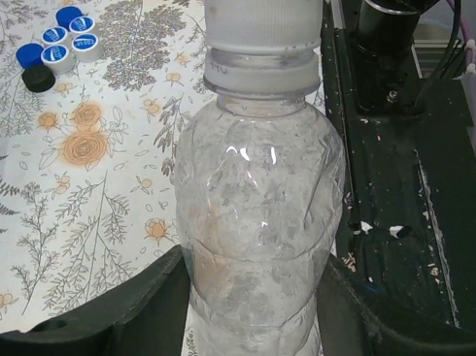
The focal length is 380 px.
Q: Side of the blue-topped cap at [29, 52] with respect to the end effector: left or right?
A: Left
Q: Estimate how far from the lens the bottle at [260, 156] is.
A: About 10.5 cm
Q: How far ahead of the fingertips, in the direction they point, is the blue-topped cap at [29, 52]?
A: About 31.0 cm
